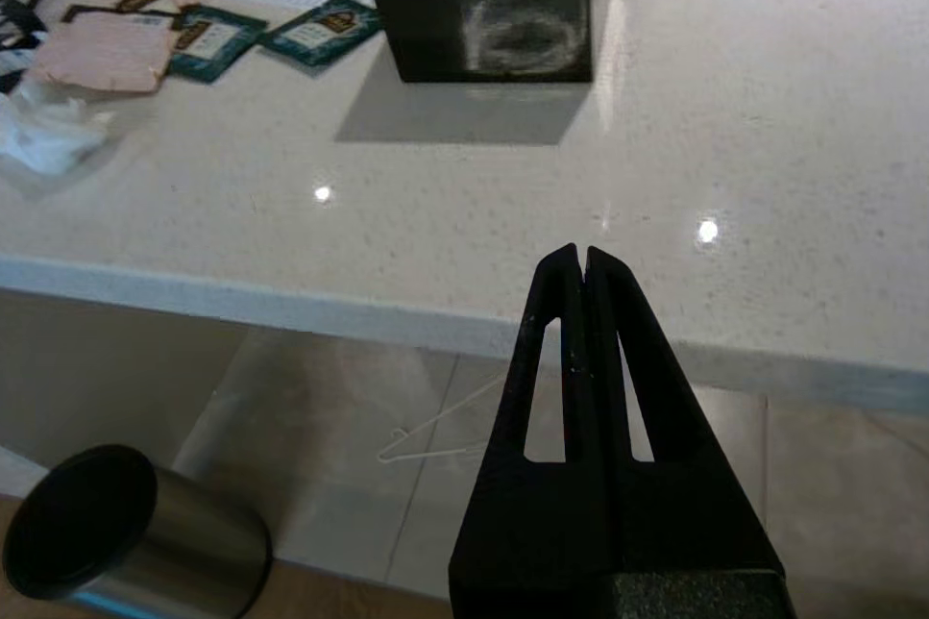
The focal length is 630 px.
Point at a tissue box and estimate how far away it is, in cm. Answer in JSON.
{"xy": [482, 6], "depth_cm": 33.2}
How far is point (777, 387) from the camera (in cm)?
28.6
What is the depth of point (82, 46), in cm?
41.7
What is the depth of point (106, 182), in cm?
37.1
